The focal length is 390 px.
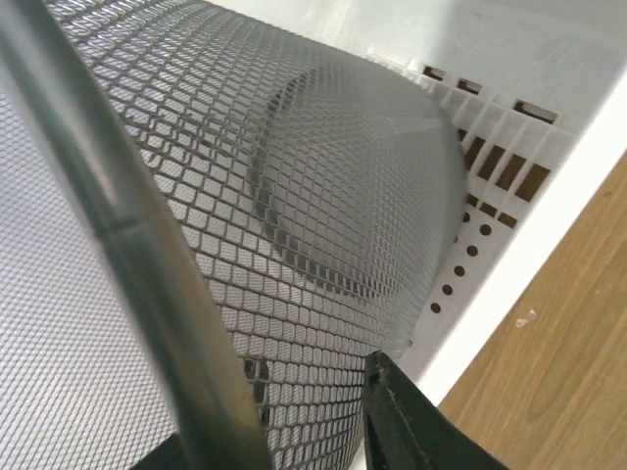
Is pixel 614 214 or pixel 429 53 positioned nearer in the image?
pixel 614 214

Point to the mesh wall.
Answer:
(323,196)

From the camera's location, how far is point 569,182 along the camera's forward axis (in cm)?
12.1

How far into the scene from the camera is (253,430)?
5.7cm

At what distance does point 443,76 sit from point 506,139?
0.068 m

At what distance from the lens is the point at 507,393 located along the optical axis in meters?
0.295

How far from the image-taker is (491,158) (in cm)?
28.0

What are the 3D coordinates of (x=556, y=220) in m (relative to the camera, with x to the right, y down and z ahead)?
(0.079, -0.006, 0.124)

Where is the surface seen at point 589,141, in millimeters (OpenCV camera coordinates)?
(85, -30, 117)

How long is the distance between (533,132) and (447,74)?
0.251 feet

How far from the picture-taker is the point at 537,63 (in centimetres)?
25.7

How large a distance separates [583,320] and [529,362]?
50 millimetres

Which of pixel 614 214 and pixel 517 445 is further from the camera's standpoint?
pixel 517 445

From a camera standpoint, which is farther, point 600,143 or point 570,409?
point 570,409

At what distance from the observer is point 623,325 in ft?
0.801

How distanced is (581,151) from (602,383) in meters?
0.215

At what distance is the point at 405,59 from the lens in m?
0.305

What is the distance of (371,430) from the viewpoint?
59 mm
